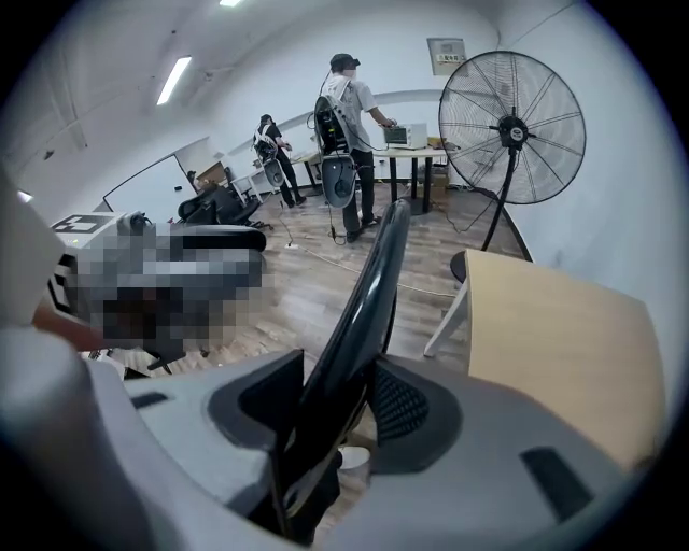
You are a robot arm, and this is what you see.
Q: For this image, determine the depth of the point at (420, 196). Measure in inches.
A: Close to 83.5 in.
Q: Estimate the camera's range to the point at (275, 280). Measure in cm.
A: It's 166.7 cm away.
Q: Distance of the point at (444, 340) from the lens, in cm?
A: It's about 65.8 cm away.
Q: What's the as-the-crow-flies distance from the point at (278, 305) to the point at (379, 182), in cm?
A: The distance is about 281.5 cm.
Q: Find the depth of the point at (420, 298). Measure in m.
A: Looks like 1.135 m.
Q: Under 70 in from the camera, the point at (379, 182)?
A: No.
